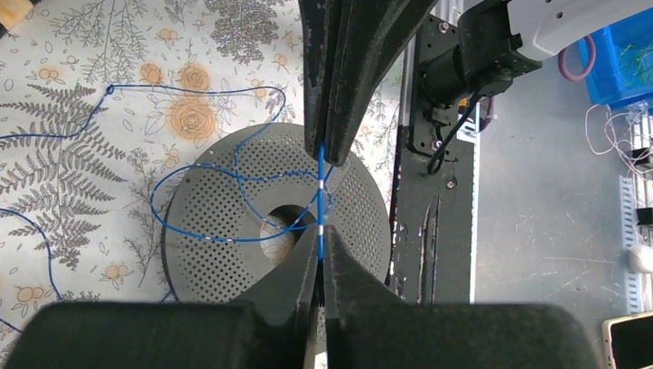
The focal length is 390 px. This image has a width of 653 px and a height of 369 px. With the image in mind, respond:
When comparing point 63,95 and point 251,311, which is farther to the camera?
point 63,95

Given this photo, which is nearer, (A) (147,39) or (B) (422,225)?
(A) (147,39)

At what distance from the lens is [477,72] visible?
0.402 m

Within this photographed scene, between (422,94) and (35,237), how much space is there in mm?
431

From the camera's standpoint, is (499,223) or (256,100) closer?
(256,100)

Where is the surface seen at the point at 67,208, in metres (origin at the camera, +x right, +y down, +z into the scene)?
(-0.215, 0.020, 0.320)

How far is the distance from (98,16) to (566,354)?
0.430 m

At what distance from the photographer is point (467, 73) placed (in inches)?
16.14

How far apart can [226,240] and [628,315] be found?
26.24 inches

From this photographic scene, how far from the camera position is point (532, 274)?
0.540 metres

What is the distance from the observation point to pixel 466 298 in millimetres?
481

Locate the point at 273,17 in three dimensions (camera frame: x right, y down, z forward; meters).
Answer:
(-0.060, -0.187, 0.432)

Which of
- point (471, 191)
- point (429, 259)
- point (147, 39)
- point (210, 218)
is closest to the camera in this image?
point (210, 218)

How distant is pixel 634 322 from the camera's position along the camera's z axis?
23.86 inches

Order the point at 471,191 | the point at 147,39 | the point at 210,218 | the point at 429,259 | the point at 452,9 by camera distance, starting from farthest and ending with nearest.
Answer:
the point at 452,9 > the point at 471,191 > the point at 429,259 > the point at 147,39 > the point at 210,218

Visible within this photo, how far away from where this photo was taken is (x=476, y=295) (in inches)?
19.25

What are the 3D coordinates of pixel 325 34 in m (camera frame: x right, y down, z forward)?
(0.000, -0.038, 0.097)

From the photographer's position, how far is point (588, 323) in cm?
57.5

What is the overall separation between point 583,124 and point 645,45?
0.830 ft

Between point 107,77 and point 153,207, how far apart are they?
12.5 cm

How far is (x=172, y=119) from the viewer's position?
1.206ft

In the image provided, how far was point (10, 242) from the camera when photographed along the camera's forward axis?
0.985 feet

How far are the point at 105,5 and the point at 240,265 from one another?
10.77 inches
